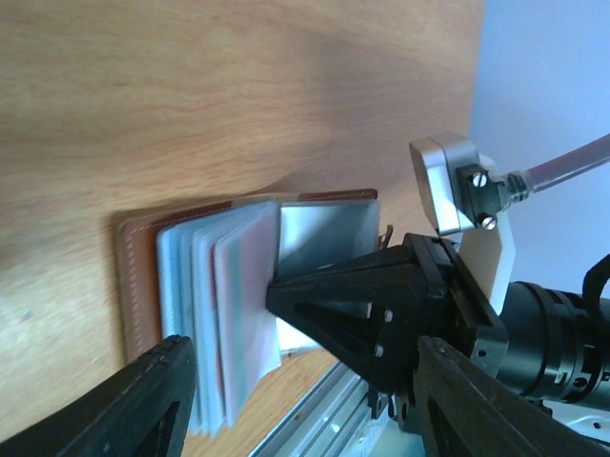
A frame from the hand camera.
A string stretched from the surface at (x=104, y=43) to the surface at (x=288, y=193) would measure 0.108 meters.
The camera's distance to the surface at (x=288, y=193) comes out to 0.201 meters.
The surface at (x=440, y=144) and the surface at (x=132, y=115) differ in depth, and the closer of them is the surface at (x=132, y=115).
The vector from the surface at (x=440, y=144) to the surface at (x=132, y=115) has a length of 0.126 meters.
